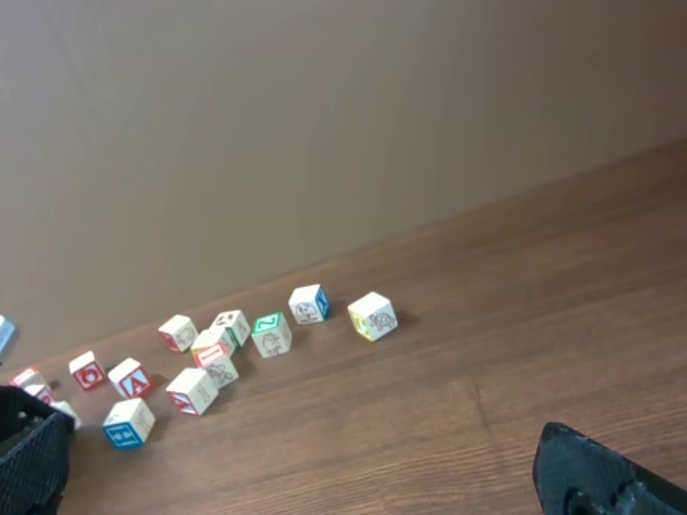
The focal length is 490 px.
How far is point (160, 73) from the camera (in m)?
0.55
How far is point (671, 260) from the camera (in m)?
0.40
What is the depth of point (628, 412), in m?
0.29
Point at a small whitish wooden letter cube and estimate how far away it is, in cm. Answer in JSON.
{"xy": [371, 311], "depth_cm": 44.4}
